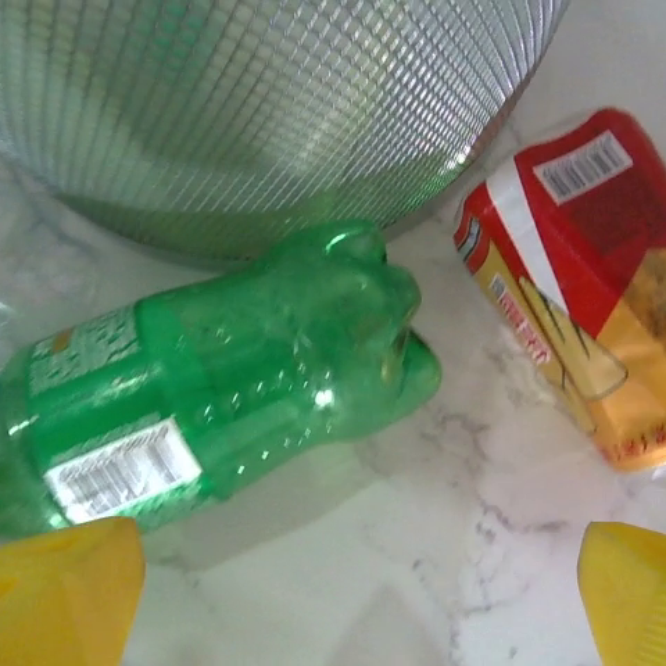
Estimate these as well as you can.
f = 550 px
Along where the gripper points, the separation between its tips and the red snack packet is 6.0cm.
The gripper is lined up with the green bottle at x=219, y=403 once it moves 3.5cm to the left and 0.2cm up.
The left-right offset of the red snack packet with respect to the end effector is 6.5cm to the right.
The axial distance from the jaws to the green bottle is 4.4cm.
